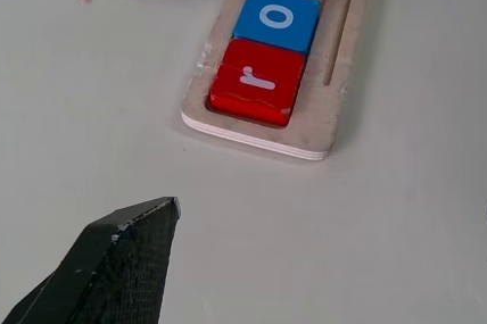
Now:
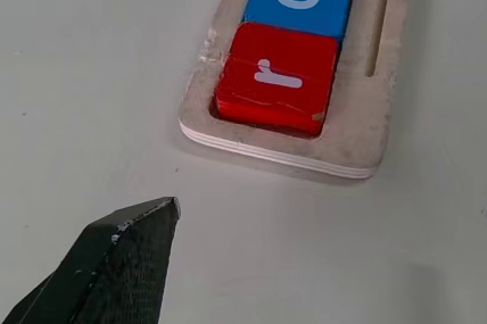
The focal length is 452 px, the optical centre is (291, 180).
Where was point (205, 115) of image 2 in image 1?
[201, 108]
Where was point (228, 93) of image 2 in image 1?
[219, 91]
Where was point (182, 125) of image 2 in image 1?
[184, 115]
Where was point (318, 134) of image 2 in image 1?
[285, 125]
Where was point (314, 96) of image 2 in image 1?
[284, 95]
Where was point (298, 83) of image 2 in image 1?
[272, 86]
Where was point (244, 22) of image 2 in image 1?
[233, 37]
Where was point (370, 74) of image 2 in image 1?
[327, 83]
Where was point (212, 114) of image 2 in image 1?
[207, 107]
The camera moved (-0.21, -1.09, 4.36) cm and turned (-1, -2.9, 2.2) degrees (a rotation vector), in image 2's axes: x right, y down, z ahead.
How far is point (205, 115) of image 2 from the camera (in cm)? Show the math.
Same point in image 1: (201, 108)
Lens distortion: small
Without the rotation = (201, 108) rotated by (1, 2.9, -2.2) degrees = (222, 104)
Shift in x = 222 - 205 = 17 px
Pixels from centre = 222 - 291 = -69 px
Depth = (focal length * move right - pixels from centre * move ahead) / shift = (452 * (-0.21) - (-69) * 4.36) / 17 = (-94.92 - (-300.84)) / 17 = 205.92 / 17 = 12.1 cm
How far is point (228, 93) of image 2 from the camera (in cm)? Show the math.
Same point in image 1: (219, 91)
Lens distortion: small
Without the rotation = (219, 91) rotated by (1, 2.9, -2.2) degrees = (239, 86)
Shift in x = 239 - 228 = 11 px
Pixels from centre = 239 - 291 = -52 px
Depth = (focal length * move right - pixels from centre * move ahead) / shift = (452 * (-0.21) - (-52) * 4.36) / 11 = (-94.92 - (-226.72)) / 11 = 131.8 / 11 = 12.0 cm
